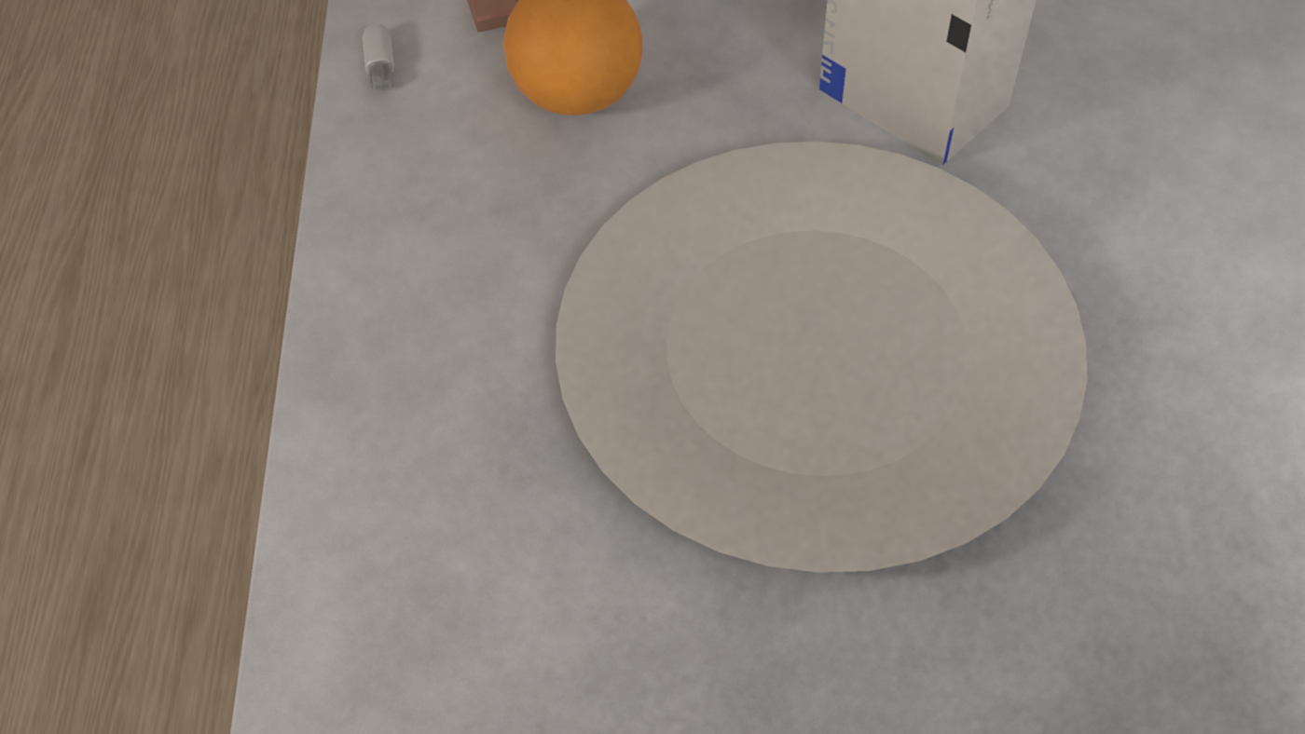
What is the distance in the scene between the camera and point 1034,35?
83.1 cm

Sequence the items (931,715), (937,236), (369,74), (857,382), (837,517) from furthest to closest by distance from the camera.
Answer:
1. (369,74)
2. (937,236)
3. (857,382)
4. (837,517)
5. (931,715)

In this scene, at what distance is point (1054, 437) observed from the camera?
652mm

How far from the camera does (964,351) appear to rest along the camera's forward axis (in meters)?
0.695

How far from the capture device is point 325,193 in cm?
77.7

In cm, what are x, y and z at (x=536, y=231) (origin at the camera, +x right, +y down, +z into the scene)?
(-6.5, -7.6, 75.5)

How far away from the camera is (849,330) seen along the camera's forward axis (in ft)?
2.312

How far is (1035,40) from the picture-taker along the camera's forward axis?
32.64 inches

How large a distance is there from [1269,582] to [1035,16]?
1.275 ft

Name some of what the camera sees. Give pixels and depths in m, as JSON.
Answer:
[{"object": "plate", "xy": [821, 357], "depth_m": 0.696}]

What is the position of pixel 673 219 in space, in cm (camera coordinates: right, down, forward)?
(1.1, -8.1, 74.2)

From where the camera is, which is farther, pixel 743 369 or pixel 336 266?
pixel 336 266

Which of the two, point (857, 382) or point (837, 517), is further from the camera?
point (857, 382)

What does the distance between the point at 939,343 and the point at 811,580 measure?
15.1 centimetres

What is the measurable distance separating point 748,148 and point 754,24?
0.121 m

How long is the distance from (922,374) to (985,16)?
18.7 cm

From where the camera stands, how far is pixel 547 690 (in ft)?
1.979

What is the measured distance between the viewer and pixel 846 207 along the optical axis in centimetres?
74.7
